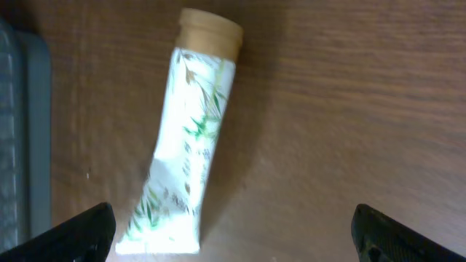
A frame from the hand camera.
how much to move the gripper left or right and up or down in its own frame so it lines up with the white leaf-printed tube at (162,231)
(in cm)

Left: 5.9 cm, then down: 9.3 cm.

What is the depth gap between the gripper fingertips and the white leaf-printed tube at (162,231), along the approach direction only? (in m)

0.076 m.

